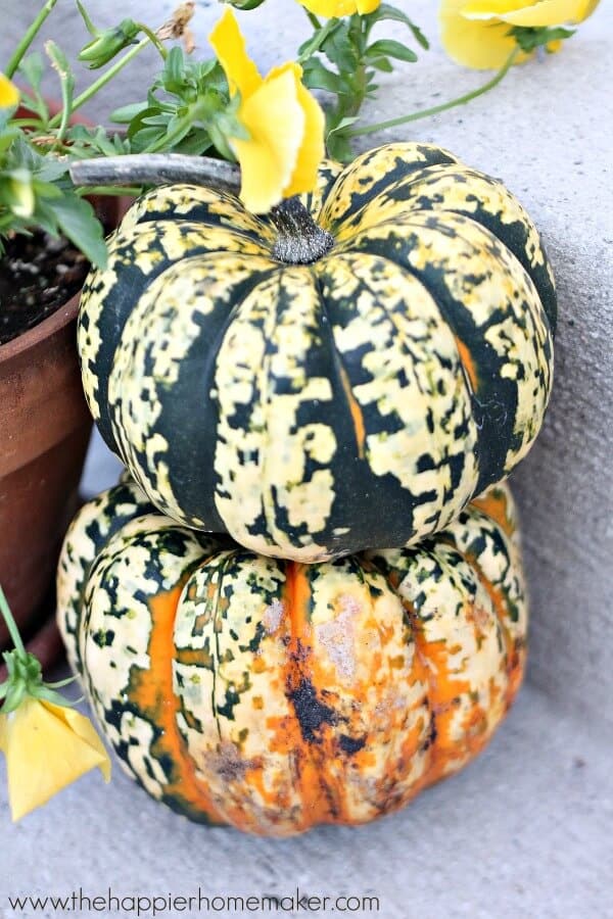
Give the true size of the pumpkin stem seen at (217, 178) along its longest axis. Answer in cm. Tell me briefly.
That's around 7.8 centimetres.
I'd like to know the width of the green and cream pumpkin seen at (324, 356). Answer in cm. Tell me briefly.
Roughly 13.9 centimetres.
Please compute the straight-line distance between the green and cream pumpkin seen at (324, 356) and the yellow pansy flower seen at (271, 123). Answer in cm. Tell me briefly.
6.9 centimetres
